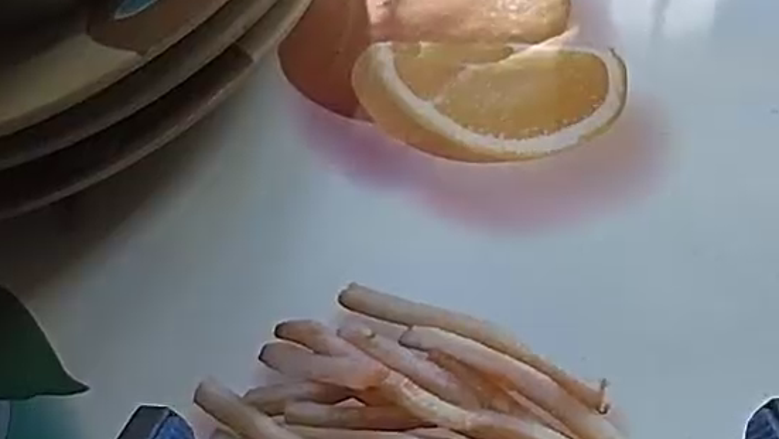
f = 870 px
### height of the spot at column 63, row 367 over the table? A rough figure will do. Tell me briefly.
Measured up from the table, the spot at column 63, row 367 is at 0 cm.

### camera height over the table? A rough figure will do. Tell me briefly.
The lens's height over the table is 12 cm.

